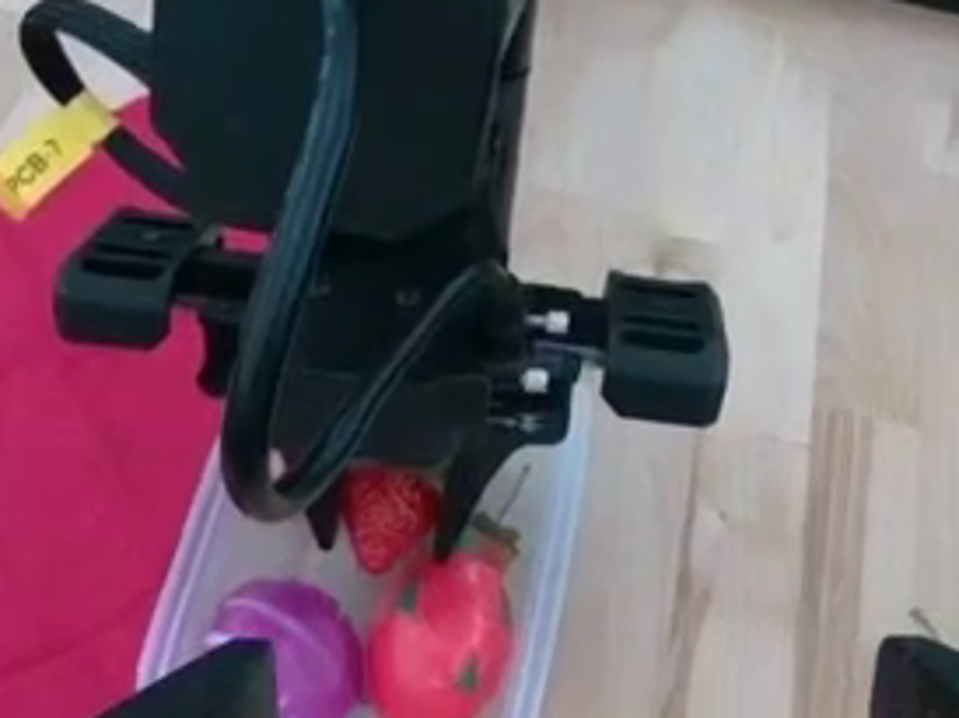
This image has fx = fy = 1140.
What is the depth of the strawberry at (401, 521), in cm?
35.1
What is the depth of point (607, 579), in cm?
43.0
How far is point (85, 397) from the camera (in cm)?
44.1
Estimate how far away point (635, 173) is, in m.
0.535
